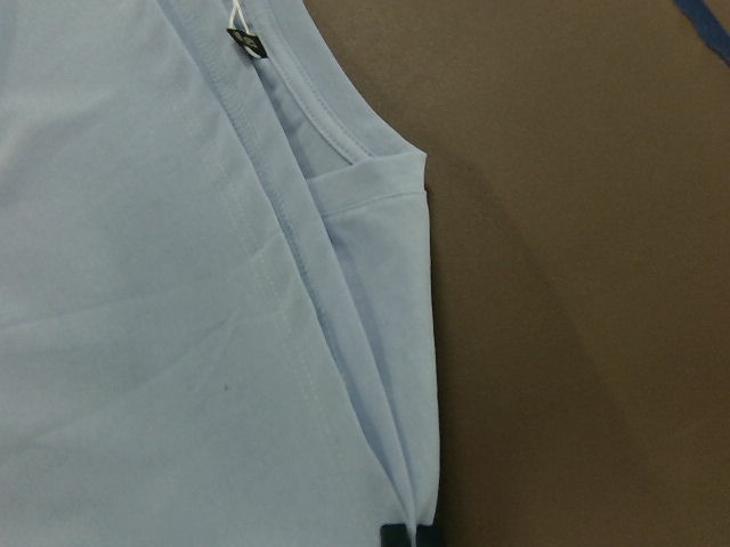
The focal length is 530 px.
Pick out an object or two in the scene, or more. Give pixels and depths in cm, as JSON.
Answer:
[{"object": "folded sleeve layers", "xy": [376, 262], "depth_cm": 21.6}, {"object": "label", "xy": [242, 42], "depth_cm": 24.0}]

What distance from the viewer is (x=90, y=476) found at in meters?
0.217

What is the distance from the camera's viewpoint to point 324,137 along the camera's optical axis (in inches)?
8.97

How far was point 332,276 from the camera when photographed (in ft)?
0.706

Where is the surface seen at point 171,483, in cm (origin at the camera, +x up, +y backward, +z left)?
(-8.5, -21.1, 7.8)

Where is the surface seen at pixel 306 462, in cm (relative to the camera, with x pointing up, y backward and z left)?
(-7.2, -20.0, 2.3)

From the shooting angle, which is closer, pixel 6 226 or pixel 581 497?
pixel 581 497

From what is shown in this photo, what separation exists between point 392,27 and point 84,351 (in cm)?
19.5

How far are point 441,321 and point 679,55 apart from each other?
147mm

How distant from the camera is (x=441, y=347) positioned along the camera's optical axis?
21.0 cm

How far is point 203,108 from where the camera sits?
23.7 centimetres

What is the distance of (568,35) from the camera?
0.223 m

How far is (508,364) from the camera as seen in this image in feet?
0.675

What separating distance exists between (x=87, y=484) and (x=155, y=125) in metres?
0.157

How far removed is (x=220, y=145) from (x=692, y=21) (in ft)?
0.677

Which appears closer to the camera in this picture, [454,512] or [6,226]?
[454,512]

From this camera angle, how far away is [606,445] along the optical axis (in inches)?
7.77

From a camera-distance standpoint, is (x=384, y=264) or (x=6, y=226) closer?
(x=384, y=264)
